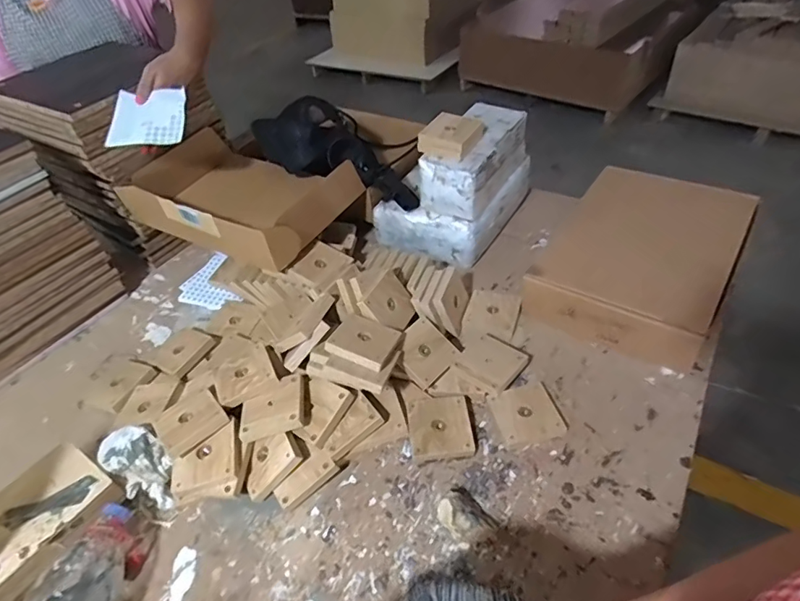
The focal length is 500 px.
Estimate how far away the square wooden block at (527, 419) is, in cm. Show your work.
Opposite edges: (499, 433), (558, 409)
Real span ≈ 8.7 cm
Apparent span = √((558 - 499)² + (433 - 409)²) = 64 px
Distance from the camera = focal length · real span / apparent span = 500 · 8.7 / 64 = 68.0 cm
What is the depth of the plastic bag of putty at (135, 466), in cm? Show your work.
Opposite edges: (110, 432), (174, 508)
Real span ≈ 12.9 cm
Apparent span = √((174 - 110)² + (508 - 432)²) = 99 px
Distance from the camera = focal length · real span / apparent span = 500 · 12.9 / 99 = 65.2 cm
